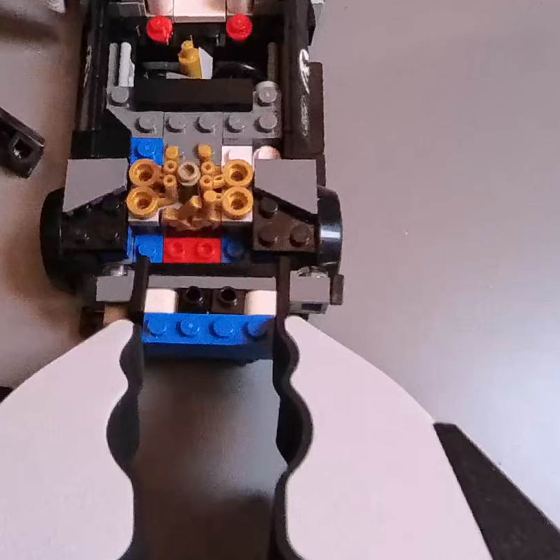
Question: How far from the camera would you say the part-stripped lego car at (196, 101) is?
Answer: The depth is 6.3 inches.

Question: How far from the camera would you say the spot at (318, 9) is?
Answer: The depth is 7.5 inches.

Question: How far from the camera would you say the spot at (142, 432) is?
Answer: The depth is 5.9 inches.

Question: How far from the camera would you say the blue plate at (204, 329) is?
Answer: The depth is 5.2 inches.

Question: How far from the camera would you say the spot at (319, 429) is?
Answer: The depth is 3.6 inches.

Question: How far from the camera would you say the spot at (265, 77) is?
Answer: The depth is 7.1 inches.

